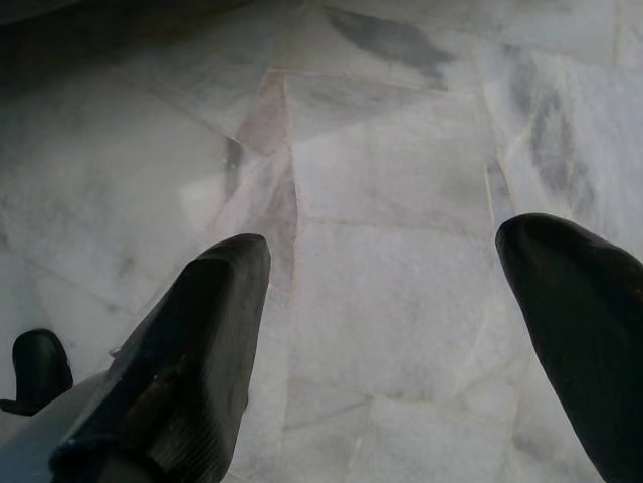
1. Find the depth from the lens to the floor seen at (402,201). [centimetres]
66.6 cm.
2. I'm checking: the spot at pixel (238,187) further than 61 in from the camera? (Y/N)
N
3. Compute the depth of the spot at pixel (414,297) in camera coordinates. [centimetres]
I'd say 66.4 cm.
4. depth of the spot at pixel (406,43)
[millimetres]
I'd say 677 mm.
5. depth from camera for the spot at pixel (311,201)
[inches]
Somewhere near 25.7 in.
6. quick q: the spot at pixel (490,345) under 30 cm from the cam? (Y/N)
N
